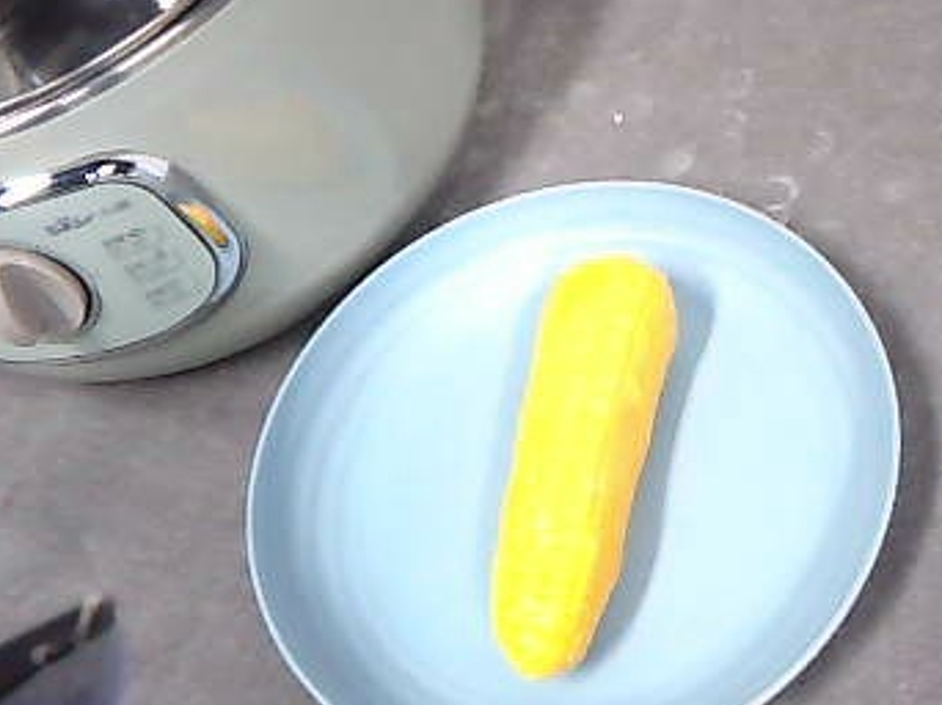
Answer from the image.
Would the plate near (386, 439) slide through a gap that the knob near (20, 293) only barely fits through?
no
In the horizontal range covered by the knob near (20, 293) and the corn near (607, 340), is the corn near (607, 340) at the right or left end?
right
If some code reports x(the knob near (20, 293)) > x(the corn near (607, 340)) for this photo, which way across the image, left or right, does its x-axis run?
left
